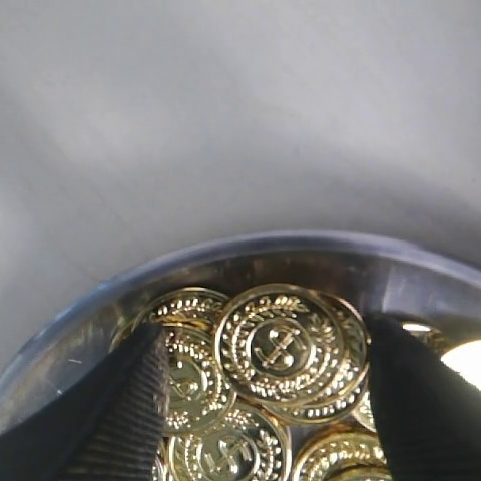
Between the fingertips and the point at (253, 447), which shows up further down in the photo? the point at (253, 447)
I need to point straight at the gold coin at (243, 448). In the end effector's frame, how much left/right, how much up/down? 0.7 cm left, 3.5 cm down
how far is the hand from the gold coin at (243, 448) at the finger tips approx 3.6 cm
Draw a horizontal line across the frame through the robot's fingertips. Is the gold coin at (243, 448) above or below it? below
